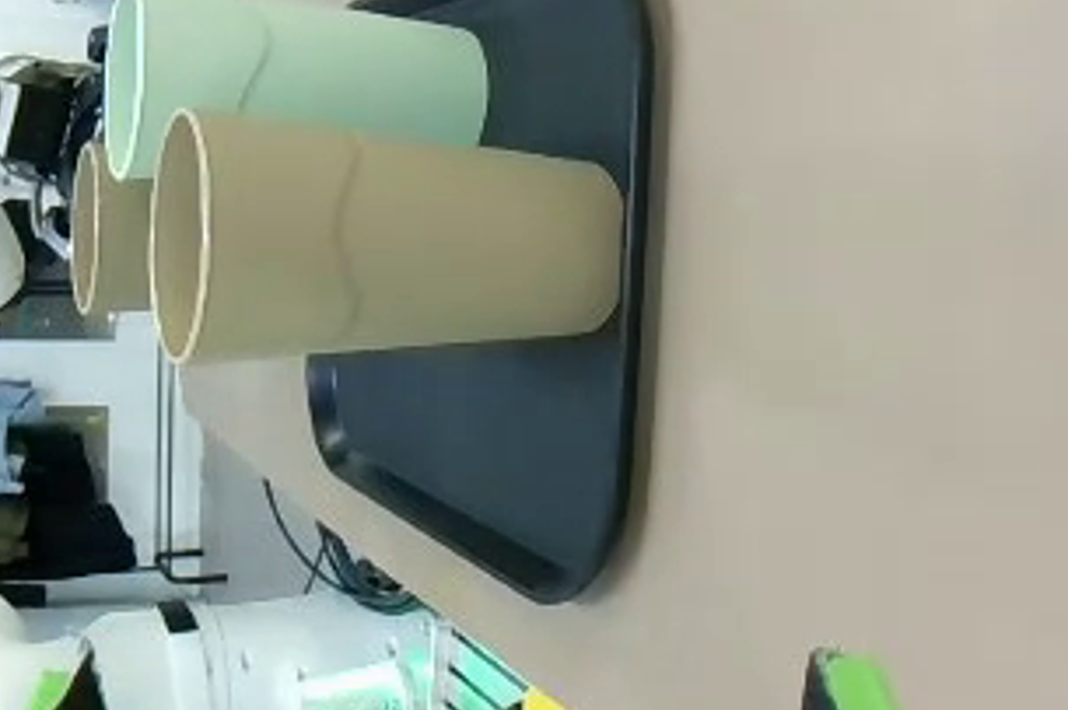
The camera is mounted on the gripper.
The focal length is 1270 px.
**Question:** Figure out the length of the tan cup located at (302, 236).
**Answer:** Roughly 6.7 inches.

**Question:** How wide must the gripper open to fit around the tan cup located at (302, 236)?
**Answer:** Roughly 2.8 inches.

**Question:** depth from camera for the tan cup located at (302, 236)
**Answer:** Roughly 15.4 inches.

